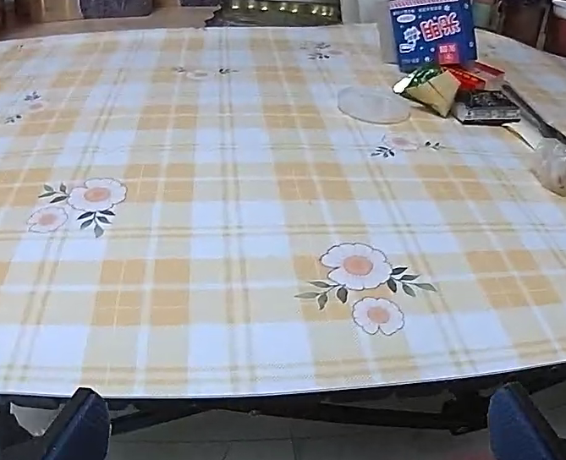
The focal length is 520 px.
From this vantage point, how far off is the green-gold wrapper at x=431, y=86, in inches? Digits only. 17.3
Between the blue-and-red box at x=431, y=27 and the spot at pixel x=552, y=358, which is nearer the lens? spot at pixel x=552, y=358
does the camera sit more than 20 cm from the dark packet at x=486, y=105 yes
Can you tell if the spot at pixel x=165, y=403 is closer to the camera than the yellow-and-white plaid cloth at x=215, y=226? yes
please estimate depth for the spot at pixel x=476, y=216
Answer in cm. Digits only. 33.9
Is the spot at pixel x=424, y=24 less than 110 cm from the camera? yes
